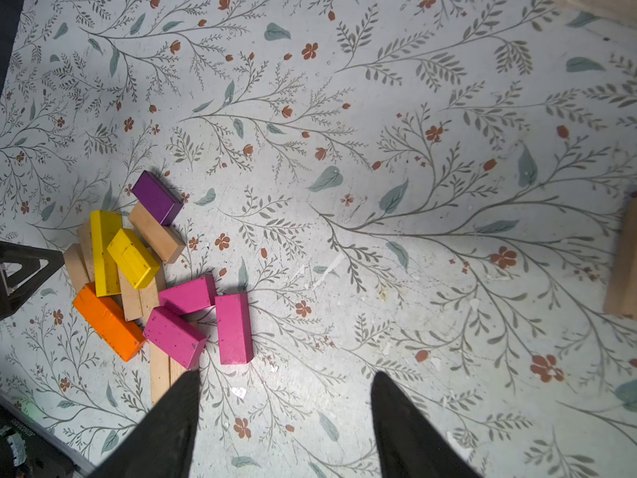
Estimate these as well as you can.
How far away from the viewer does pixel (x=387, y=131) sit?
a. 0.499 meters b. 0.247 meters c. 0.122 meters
b
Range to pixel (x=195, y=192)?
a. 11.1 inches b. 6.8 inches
a
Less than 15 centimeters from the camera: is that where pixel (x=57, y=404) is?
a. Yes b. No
b
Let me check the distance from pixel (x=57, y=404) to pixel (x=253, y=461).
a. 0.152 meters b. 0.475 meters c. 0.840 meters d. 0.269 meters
d
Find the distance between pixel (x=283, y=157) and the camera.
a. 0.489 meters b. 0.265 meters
b
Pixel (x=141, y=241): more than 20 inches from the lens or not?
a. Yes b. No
b
